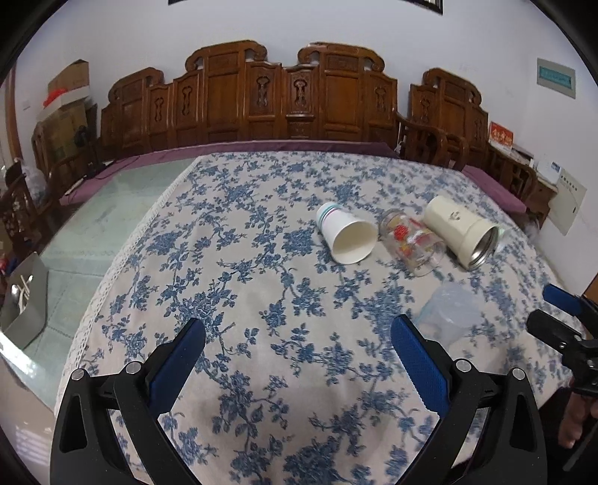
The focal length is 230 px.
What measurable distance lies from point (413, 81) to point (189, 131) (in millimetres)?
1486

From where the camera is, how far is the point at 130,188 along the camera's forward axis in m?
0.539

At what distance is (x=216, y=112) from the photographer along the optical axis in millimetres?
1141

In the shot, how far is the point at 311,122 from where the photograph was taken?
46.65 inches

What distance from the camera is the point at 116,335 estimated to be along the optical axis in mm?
213

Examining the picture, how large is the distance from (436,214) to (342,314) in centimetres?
25.7

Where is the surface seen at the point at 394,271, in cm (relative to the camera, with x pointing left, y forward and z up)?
(-14.0, 31.7, -2.6)

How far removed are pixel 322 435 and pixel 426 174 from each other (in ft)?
2.453

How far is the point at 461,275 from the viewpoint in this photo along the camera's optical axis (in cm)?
31.2

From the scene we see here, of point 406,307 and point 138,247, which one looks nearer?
point 406,307

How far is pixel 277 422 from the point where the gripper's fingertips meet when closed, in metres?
0.129

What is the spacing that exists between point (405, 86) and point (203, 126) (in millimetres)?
1311

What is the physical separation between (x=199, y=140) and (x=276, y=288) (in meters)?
1.333

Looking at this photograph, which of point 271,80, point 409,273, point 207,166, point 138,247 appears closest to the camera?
point 409,273

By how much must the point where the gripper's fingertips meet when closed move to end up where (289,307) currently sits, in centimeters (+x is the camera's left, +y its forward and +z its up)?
(1.1, 13.9, -3.0)

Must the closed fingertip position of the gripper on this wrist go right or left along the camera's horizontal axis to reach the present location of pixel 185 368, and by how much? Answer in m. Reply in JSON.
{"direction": "left", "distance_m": 0.050}

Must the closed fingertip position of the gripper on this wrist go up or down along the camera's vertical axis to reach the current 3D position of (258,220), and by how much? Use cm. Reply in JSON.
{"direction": "up", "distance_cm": 9.4}

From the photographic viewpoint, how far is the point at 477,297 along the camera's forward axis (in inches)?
10.86

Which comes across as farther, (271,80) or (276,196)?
(271,80)

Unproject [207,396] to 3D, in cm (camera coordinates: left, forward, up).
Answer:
(9.1, 18.3, -14.1)

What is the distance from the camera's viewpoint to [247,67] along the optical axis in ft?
3.301

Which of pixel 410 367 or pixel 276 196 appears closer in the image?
pixel 410 367

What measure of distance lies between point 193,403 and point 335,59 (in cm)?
156.6

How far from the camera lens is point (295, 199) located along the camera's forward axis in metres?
0.456

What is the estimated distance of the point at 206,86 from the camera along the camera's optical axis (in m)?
1.053

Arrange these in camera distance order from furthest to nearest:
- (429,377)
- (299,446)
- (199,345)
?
(299,446), (199,345), (429,377)

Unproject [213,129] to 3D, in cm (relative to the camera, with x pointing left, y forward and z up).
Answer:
(52.4, 118.8, 76.3)
